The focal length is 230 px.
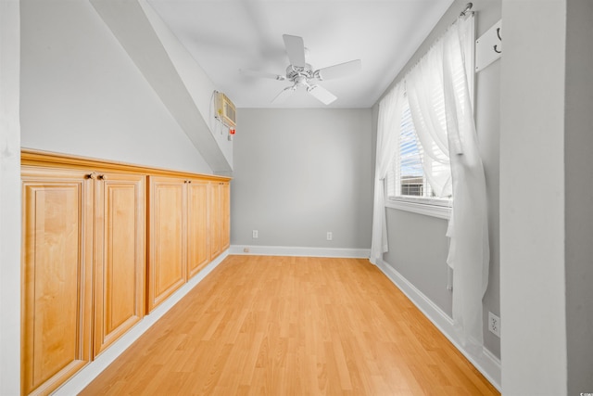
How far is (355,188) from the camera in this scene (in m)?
3.66

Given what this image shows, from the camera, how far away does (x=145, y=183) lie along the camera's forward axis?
1.63 meters

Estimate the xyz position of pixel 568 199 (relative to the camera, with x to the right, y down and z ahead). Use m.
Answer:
(0.66, 0.00, 0.57)

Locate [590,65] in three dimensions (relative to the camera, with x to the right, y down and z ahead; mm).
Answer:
(699, -315, 558)

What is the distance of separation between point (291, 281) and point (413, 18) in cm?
264

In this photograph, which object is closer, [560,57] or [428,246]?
[560,57]

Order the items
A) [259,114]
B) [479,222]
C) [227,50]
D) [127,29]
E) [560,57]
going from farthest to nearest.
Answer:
1. [259,114]
2. [227,50]
3. [127,29]
4. [479,222]
5. [560,57]

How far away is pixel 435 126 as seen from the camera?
173cm

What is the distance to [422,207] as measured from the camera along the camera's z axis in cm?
207

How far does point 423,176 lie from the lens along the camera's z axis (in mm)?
2174

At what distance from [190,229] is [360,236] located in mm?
2483

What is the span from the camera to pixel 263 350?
150 centimetres

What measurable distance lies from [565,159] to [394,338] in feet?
4.92

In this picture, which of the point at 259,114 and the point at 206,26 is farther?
the point at 259,114

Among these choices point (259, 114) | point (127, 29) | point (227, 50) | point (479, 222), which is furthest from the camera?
point (259, 114)

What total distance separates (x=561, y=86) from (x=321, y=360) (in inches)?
62.3

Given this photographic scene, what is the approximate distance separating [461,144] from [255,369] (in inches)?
71.0

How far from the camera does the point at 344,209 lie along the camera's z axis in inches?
145

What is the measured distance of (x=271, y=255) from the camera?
3672 mm

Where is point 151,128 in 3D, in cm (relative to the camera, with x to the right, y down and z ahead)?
(-133, -64, 216)

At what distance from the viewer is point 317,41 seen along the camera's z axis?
6.80 ft

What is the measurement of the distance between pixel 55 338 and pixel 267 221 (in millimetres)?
2793

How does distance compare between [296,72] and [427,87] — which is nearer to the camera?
[427,87]
